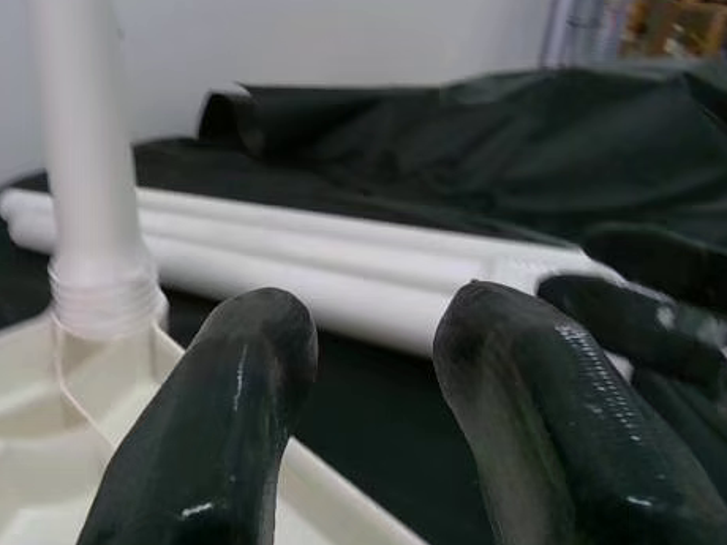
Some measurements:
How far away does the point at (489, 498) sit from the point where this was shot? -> 0.082 m
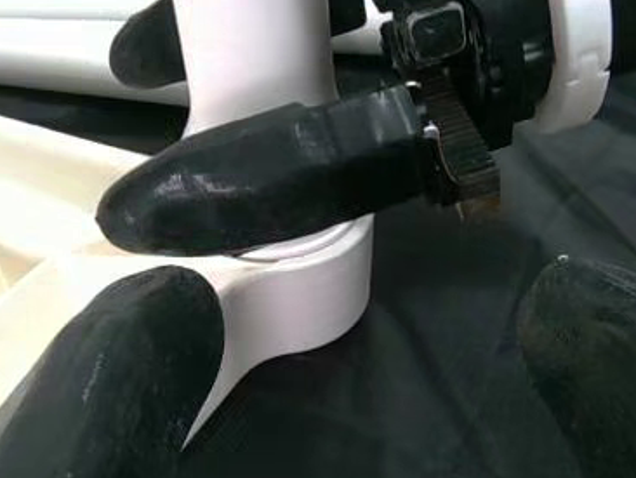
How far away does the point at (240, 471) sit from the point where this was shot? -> 0.161 m
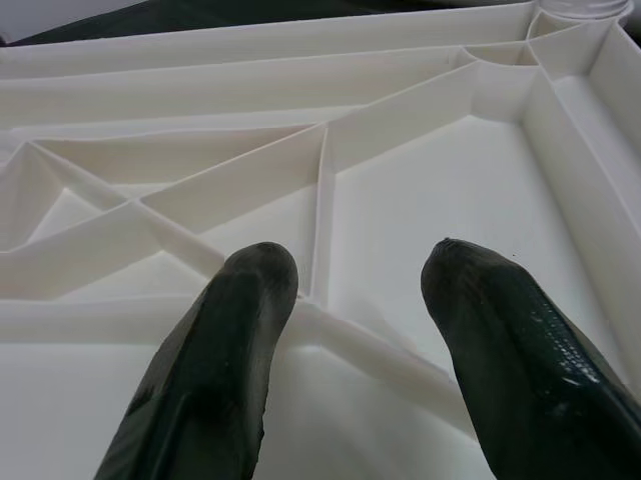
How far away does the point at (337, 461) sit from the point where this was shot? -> 0.108 m
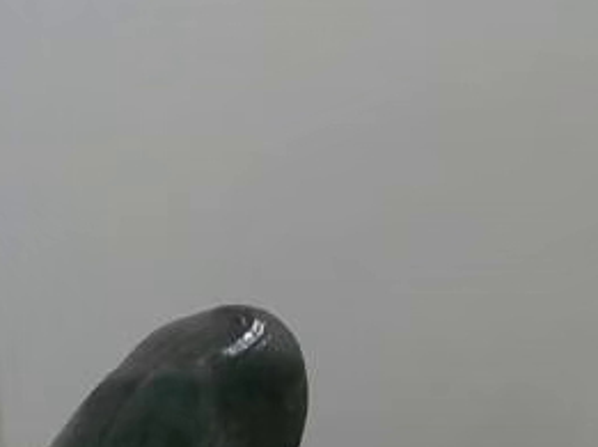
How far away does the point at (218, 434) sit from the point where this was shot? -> 0.077 m
